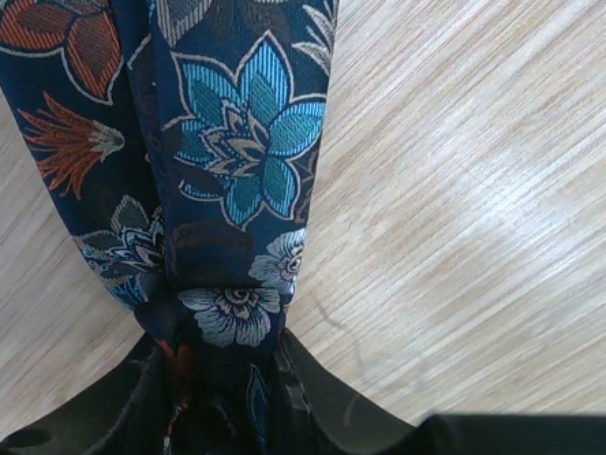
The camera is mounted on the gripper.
The distance separating the navy floral fabric necktie seen at (157, 51) from the fingertips is 3 in.
